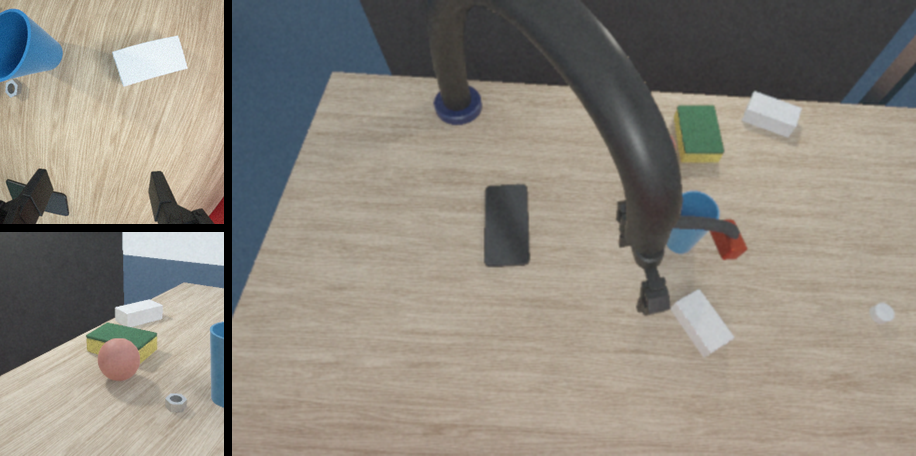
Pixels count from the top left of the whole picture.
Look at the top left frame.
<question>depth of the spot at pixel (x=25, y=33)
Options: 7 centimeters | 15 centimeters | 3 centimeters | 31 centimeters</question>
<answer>15 centimeters</answer>
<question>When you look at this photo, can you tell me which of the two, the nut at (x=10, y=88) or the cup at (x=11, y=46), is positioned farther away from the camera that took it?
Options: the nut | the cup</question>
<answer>the nut</answer>
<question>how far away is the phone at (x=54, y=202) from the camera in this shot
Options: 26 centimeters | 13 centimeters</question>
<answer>26 centimeters</answer>
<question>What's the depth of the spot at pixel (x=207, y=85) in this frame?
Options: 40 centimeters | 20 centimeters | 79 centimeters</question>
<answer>20 centimeters</answer>
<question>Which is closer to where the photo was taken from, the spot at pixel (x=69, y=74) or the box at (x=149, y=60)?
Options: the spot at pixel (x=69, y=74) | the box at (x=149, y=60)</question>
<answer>the box at (x=149, y=60)</answer>
